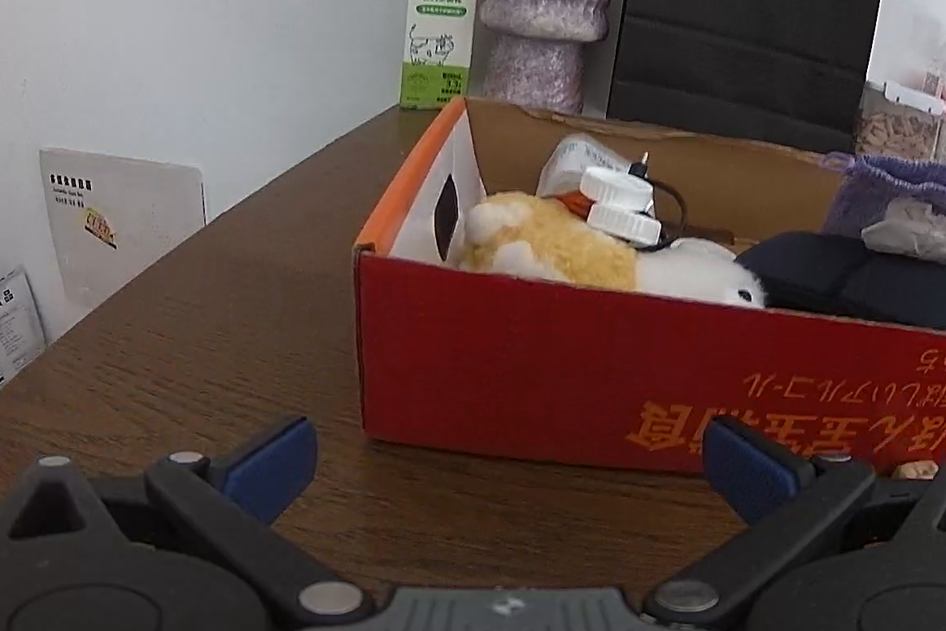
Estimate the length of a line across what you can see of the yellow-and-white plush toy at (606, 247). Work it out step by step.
Real span ≈ 12.2 cm
Endpoints: (463, 227), (743, 267)
Span in pixels = √((743 − 463)² + (267 − 227)²) = 283 px
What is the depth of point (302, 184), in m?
0.41
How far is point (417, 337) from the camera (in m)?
0.17
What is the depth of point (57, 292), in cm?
103.4
